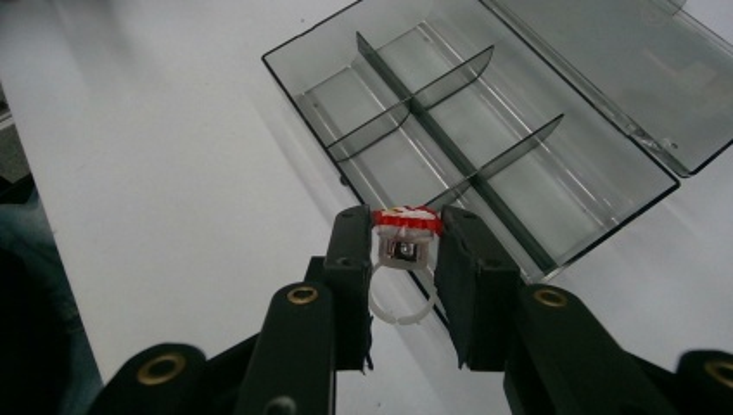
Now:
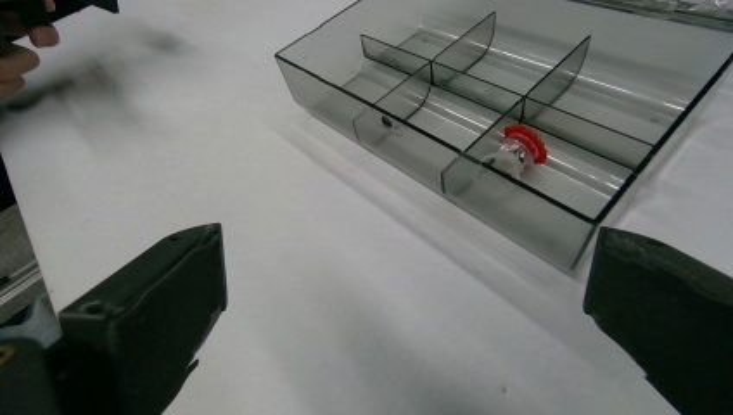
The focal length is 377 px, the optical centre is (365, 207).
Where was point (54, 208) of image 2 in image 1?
[51, 141]
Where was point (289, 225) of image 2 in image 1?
[255, 224]
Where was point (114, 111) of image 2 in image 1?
[106, 34]
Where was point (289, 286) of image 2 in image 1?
[246, 282]
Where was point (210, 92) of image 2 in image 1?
[203, 40]
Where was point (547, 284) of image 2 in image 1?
[435, 337]
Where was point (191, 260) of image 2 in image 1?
on the gripper
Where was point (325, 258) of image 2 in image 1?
[278, 265]
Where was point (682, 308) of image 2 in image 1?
on the gripper
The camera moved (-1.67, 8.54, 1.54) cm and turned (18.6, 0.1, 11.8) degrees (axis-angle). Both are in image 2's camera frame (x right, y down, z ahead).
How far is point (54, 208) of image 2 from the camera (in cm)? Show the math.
Match in image 1: (51, 141)
Lens distortion: small
Corrected for the turn = (51, 141) rotated by (-18.6, -0.1, -11.8) degrees = (48, 331)
Parallax in y = 331 - 208 = 123 px
Pixels from centre = 331 - 207 = 124 px
Depth = (focal length × move down - pixels from centre × move ahead) / parallax = (377 × 8.54 - 124 × 1.54) / 123 = (3219.58 - 190.96) / 123 = 3028.62 / 123 = 24.6 cm
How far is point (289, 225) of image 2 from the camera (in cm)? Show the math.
Match in image 1: (255, 224)
Lens distortion: small
Corrected for the turn = (255, 224) rotated by (-18.6, -0.1, -11.8) degrees = (265, 377)
Parallax in y = 377 - 225 = 152 px
Pixels from centre = 377 - 207 = 170 px
Depth = (focal length × move down - pixels from centre × move ahead) / parallax = (377 × 8.54 - 170 × 1.54) / 152 = (3219.58 - 261.8) / 152 = 2957.78 / 152 = 19.5 cm
